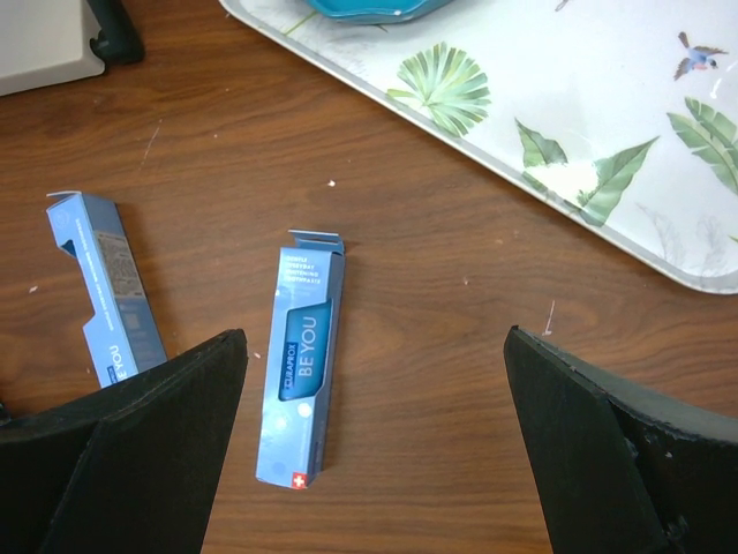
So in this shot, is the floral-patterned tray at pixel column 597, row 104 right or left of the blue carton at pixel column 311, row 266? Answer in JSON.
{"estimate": "right"}
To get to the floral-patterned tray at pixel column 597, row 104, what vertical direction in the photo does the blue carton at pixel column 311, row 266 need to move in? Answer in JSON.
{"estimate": "up"}
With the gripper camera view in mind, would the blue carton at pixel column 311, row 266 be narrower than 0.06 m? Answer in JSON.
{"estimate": true}
